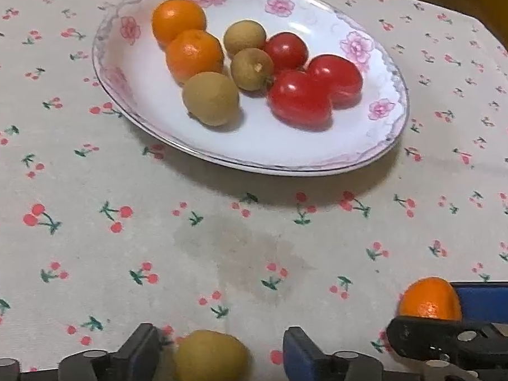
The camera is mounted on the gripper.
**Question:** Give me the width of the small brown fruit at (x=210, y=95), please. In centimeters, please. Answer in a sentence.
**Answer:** Measured across, the small brown fruit at (x=210, y=95) comes to 2.9cm.

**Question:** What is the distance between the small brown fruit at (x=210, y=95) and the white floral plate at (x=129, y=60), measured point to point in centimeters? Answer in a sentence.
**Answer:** Taking depth into account, the small brown fruit at (x=210, y=95) and the white floral plate at (x=129, y=60) are 6.1cm apart.

